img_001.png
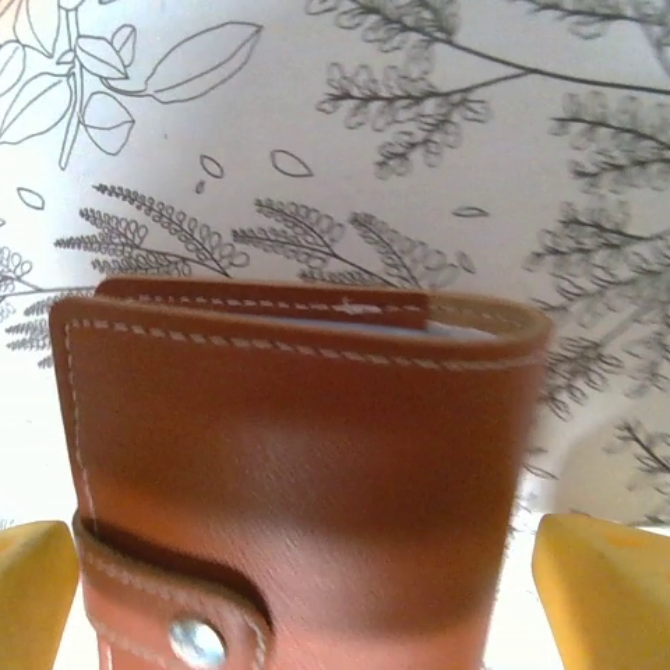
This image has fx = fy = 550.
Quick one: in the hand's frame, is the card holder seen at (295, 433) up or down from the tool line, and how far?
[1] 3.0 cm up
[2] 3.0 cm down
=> 1
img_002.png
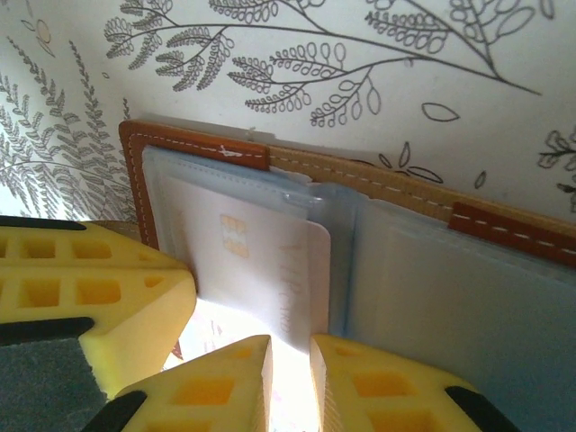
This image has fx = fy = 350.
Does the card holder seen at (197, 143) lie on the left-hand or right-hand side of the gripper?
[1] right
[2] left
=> 2
